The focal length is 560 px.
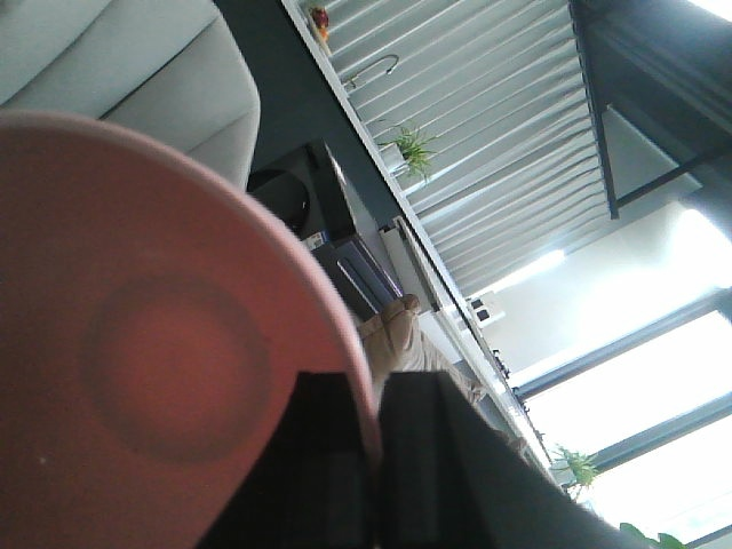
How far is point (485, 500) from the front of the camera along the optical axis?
79mm

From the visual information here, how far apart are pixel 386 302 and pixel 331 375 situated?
2030 mm

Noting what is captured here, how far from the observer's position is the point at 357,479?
0.087m

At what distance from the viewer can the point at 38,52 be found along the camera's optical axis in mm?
831

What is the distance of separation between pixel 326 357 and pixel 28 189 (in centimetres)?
8.5

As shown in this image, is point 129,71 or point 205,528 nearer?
point 205,528

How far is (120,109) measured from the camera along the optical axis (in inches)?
38.69

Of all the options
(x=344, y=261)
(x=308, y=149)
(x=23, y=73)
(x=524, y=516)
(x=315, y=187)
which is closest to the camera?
(x=524, y=516)

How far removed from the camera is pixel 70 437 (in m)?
0.172

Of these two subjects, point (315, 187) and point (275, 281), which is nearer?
point (275, 281)

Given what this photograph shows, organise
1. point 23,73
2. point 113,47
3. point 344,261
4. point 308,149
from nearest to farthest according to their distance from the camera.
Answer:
1. point 23,73
2. point 113,47
3. point 344,261
4. point 308,149

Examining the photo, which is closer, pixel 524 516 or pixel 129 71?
pixel 524 516

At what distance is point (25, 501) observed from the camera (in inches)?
6.31

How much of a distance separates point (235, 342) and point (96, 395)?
0.048 metres

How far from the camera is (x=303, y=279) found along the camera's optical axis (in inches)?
4.36

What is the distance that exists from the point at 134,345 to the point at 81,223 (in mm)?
42

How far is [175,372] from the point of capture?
0.172 meters

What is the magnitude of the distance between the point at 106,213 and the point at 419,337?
172.6 cm

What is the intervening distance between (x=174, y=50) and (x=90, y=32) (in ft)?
0.471

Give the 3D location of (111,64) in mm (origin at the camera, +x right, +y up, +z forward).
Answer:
(-408, 319, 922)

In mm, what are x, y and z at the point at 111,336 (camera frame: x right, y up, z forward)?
(-77, -23, 173)

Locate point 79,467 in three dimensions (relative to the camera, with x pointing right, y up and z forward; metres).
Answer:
(-0.085, -0.062, 0.170)

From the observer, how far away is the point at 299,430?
3.95 inches
